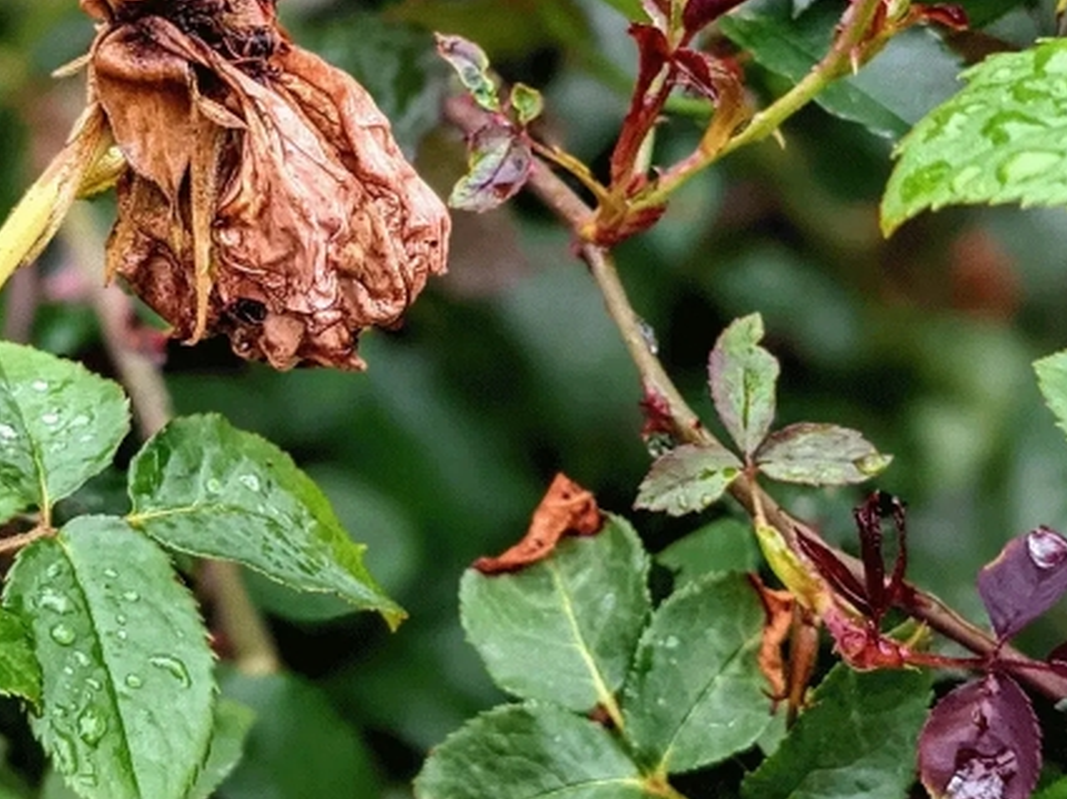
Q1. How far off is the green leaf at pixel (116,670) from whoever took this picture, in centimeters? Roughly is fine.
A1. Close to 24 cm.

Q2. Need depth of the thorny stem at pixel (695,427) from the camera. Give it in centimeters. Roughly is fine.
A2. Close to 27 cm.

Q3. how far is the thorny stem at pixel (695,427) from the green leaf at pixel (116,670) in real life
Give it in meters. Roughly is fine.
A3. Close to 0.07 m.

